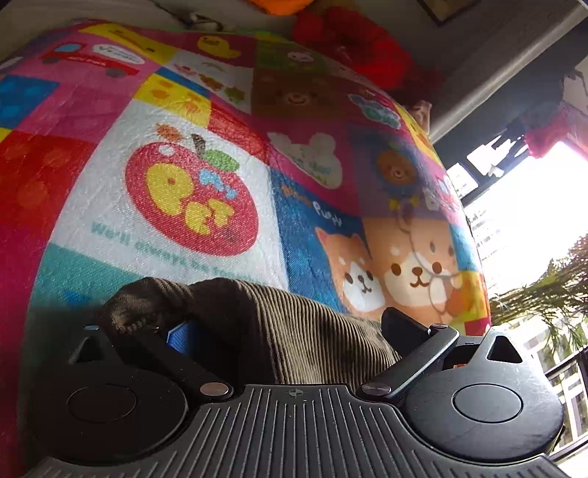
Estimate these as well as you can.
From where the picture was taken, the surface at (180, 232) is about 18.6 cm away.
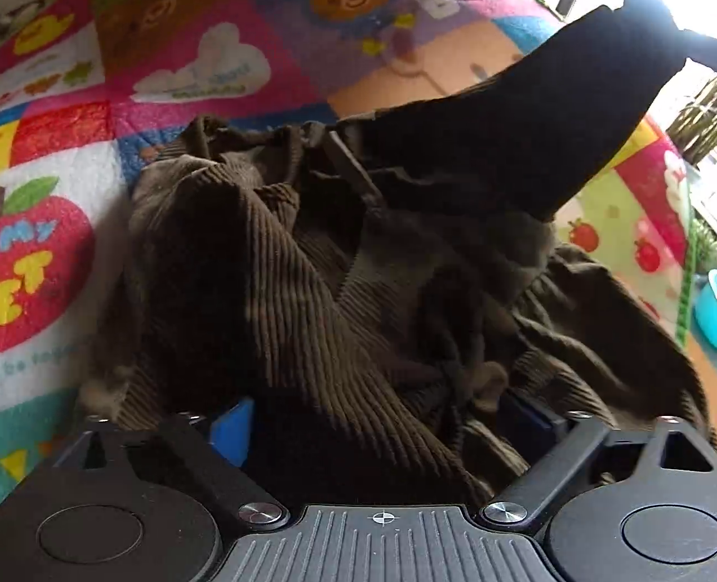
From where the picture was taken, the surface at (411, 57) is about 34.5 cm away.
